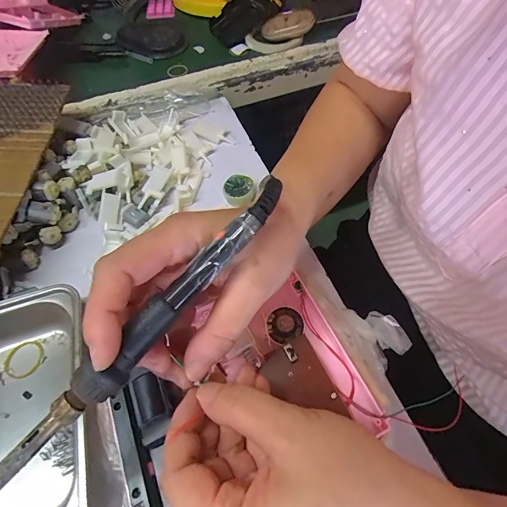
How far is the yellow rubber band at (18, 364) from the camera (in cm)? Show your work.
Edge pixels: (3, 373), (43, 346)
Physical size ≈ 4.0 cm
Size in the image = sqrt((43 - 3)^2 + (373 - 346)^2) = 48 px
Focal length ≈ 360 px
Depth = focal length * physical size / size in the image = 360 * 4.0 / 48 = 30.0 cm
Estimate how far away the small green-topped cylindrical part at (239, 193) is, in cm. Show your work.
Edge pixels: (222, 190), (256, 190)
Physical size ≈ 3.8 cm
Size in the image = 256 - 222 = 34 px
Depth = focal length * physical size / size in the image = 360 * 3.8 / 34 = 40.2 cm
